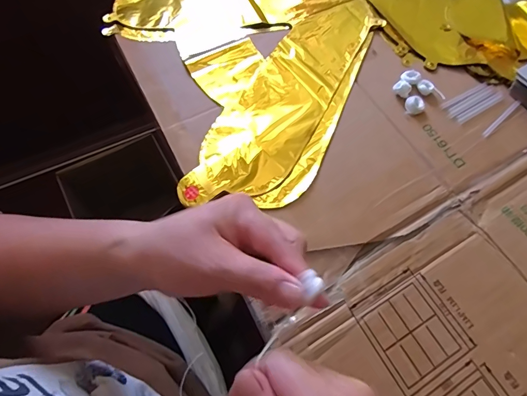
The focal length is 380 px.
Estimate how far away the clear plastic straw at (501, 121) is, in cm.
46.5
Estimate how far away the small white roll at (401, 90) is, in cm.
47.4
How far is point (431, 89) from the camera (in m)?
0.468
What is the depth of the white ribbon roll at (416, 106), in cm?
46.6
